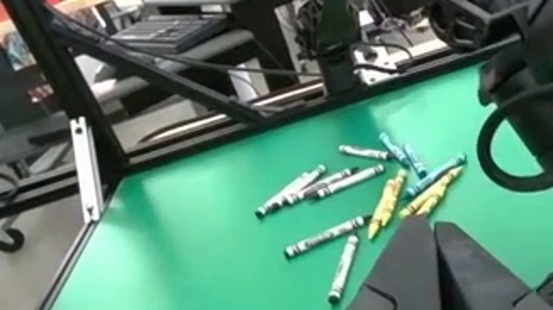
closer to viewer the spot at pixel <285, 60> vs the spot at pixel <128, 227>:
The spot at pixel <128, 227>
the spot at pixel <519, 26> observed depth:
27.1 centimeters
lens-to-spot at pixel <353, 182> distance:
61.0 centimeters
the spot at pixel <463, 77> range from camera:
77.0 centimeters
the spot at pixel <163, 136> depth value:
93.8 centimeters
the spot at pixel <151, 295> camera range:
56.6 centimeters
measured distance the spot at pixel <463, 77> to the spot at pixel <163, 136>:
48.5 centimeters
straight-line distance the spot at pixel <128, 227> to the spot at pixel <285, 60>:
67.2 centimeters
